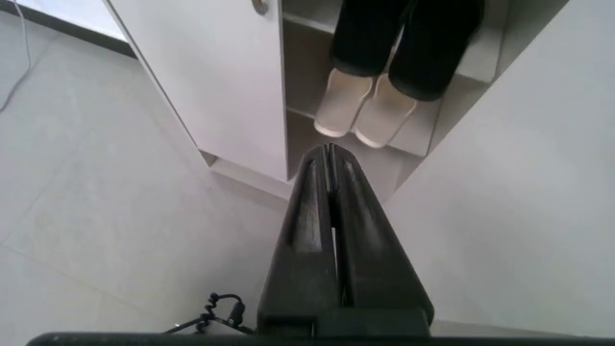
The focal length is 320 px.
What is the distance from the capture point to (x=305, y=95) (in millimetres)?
624

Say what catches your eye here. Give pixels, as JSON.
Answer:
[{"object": "white slippers", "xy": [365, 106]}]
